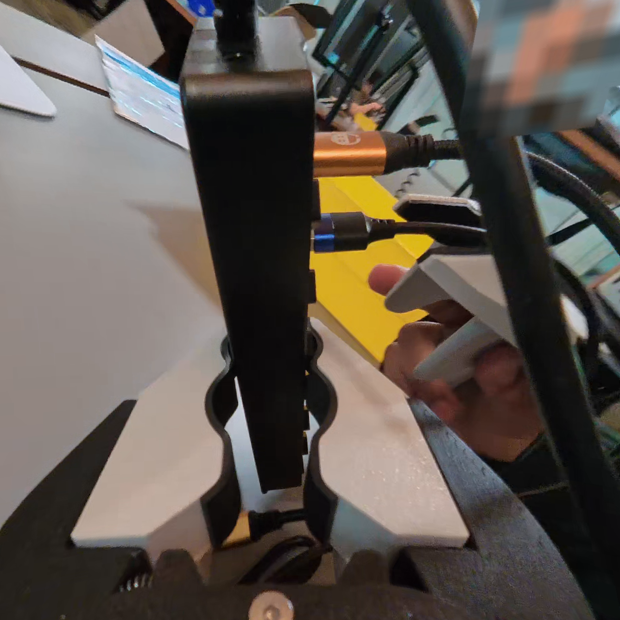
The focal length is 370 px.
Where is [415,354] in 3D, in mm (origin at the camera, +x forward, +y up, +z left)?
(210, -27, -57)

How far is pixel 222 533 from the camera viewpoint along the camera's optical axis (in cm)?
6.8

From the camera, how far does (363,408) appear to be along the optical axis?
9.1 centimetres

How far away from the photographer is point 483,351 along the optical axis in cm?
16.1

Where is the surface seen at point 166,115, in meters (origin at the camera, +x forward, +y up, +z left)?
(0.554, 0.268, 0.207)

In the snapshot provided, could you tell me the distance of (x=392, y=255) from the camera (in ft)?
1.165

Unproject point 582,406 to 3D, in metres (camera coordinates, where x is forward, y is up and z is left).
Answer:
(0.060, -0.015, -0.041)

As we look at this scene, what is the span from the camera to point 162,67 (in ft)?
7.685

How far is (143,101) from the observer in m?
0.538

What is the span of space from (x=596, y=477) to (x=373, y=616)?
4.2 centimetres

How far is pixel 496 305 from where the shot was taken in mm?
123

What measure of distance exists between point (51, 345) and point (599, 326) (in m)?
0.250

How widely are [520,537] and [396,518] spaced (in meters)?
0.021

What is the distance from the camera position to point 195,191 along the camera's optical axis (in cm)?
43.1

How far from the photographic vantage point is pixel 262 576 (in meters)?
0.154
